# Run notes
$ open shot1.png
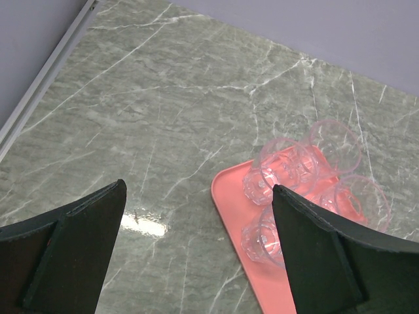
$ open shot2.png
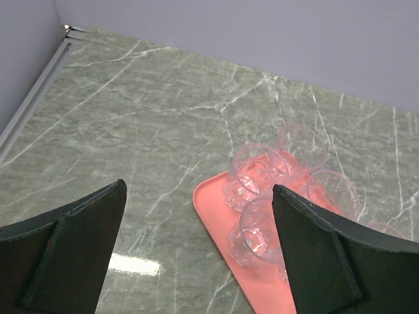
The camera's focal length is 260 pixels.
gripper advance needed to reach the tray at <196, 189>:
14 centimetres
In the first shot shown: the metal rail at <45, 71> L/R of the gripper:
Left
